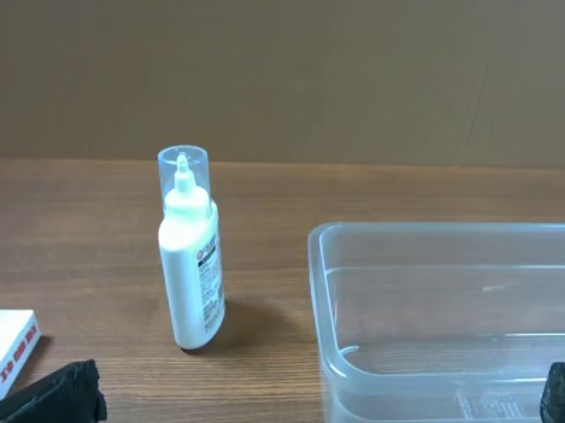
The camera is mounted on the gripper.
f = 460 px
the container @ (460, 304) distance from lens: 34 cm
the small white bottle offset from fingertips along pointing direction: 18 cm
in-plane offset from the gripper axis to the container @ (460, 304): 10 cm to the right, 13 cm down
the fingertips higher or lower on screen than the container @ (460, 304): lower
